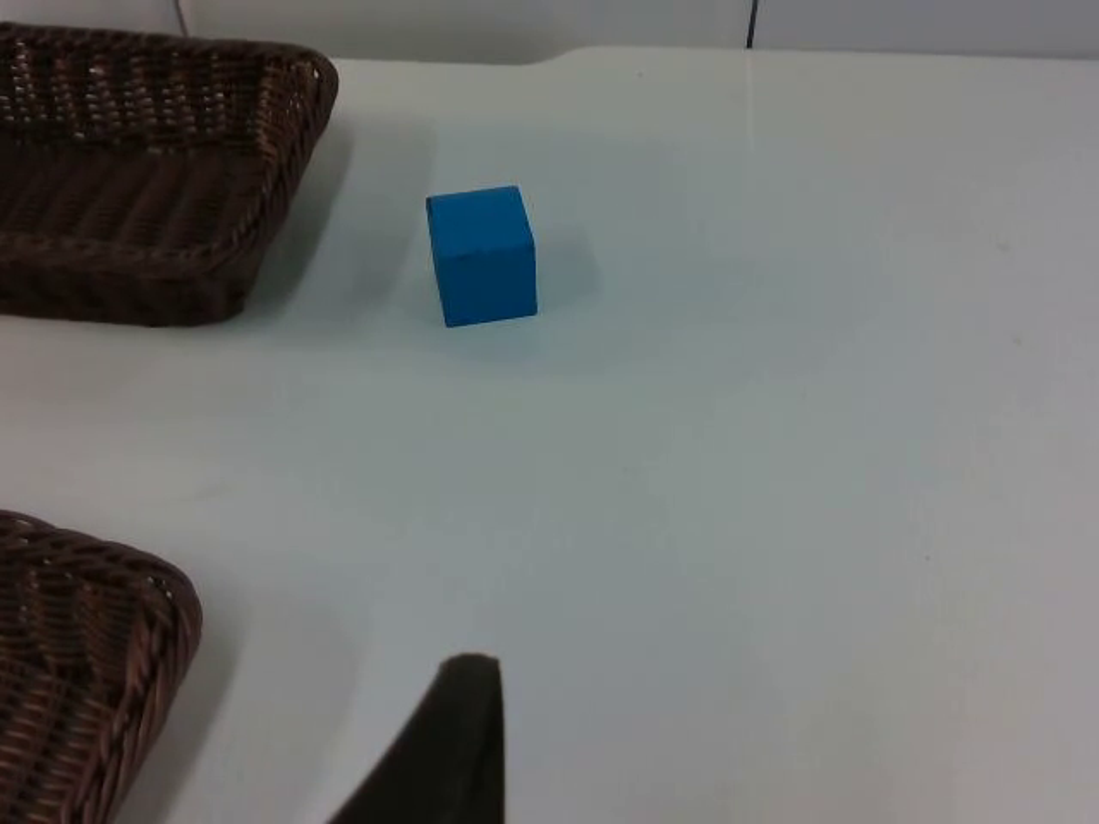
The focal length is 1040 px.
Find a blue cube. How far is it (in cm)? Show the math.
Pixel: (483, 241)
Opposite edges: (474, 190), (493, 319)
Apparent size = sqrt((493 - 474)**2 + (319 - 190)**2) = 130 px
Physical size ~ 6.6 cm
Distance from the camera = focal length * physical size / apparent size = 1040 * 6.6 / 130 = 52.8 cm
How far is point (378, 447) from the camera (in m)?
0.497
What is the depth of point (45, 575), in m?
0.391
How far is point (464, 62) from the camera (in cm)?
74.2
